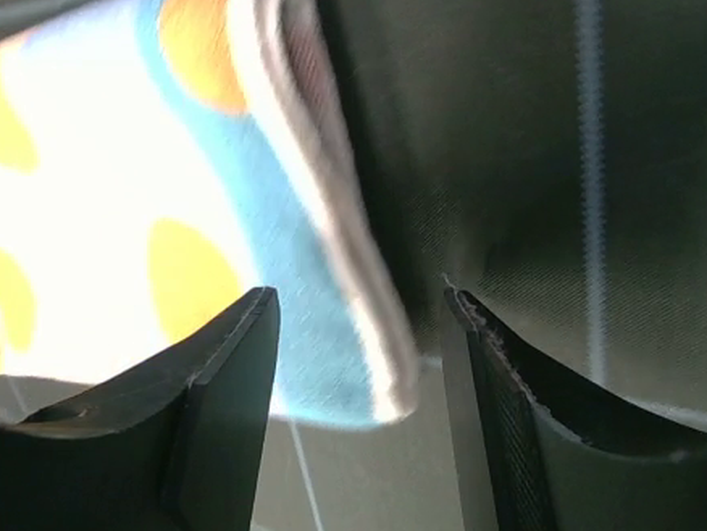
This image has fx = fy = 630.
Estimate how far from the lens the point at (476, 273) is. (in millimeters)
154

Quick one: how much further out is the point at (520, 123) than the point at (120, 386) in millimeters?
43

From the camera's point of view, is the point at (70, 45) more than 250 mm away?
No

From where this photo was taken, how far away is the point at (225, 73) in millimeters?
134

